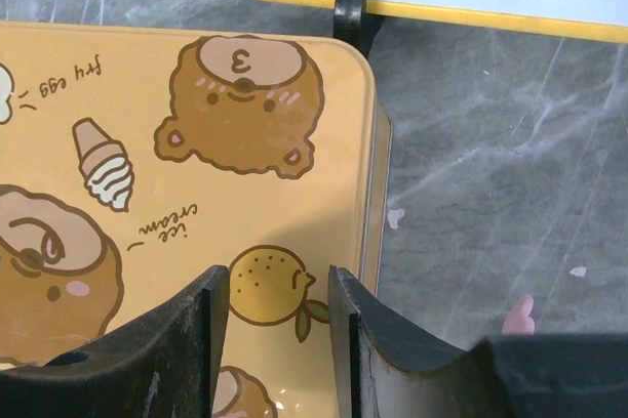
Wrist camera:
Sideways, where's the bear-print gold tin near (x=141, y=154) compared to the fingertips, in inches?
Approximately 2.1 in to the left.

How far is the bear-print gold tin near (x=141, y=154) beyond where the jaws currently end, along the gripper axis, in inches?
Estimated 1.8 in.

